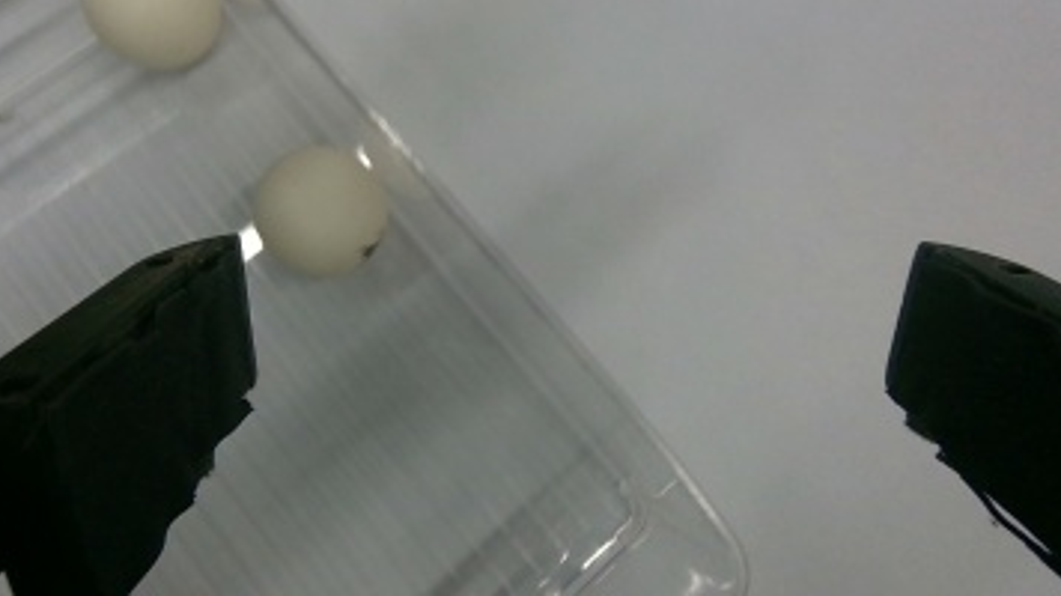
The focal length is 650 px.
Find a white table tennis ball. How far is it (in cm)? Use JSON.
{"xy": [317, 195], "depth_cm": 20.6}
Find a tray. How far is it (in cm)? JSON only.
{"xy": [442, 466], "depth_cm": 21.1}
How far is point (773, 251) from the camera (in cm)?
23.3
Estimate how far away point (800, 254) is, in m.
0.234
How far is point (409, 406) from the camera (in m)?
0.214
